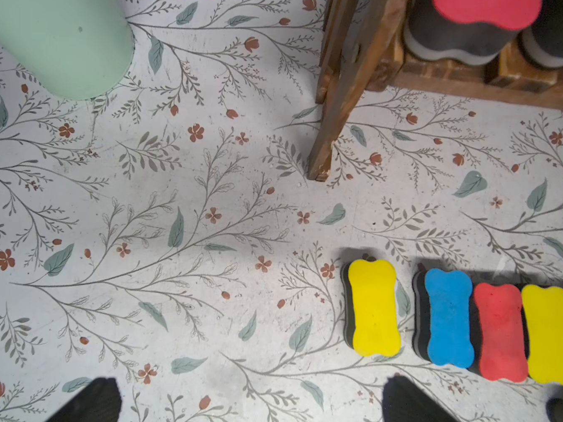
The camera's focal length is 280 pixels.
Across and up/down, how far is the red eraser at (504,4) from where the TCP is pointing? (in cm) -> right 9.0 cm, up 11.0 cm
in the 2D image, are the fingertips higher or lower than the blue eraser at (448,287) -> lower
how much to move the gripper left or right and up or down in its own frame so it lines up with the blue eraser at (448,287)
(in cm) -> right 16.4 cm, down 5.2 cm
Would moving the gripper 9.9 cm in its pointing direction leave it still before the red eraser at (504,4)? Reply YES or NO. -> NO
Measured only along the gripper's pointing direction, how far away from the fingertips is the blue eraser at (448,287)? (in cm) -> approximately 12.2 cm
